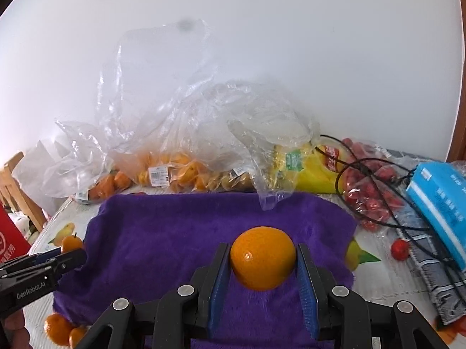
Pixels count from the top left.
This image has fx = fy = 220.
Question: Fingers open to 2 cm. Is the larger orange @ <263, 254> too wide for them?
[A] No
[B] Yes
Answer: [B] Yes

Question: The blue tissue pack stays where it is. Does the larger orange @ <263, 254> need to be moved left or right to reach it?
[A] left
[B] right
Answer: [B] right

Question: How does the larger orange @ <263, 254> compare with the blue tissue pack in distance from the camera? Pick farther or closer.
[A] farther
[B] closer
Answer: [B] closer

